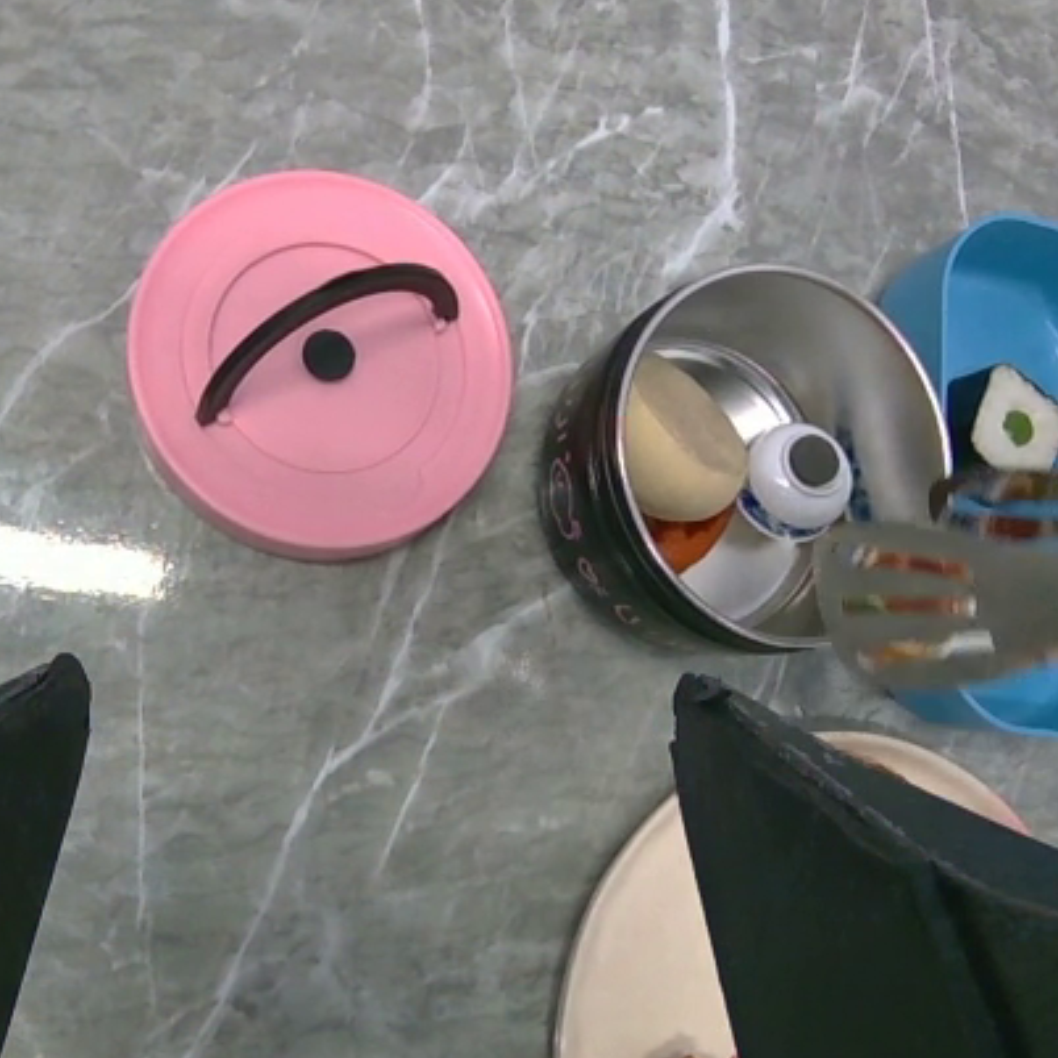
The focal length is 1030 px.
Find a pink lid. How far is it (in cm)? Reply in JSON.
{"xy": [359, 406], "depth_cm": 32.4}
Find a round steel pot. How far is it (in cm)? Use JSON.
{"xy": [780, 340], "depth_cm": 34.8}
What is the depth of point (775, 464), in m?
0.343
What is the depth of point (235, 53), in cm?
34.4
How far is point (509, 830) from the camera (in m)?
0.337
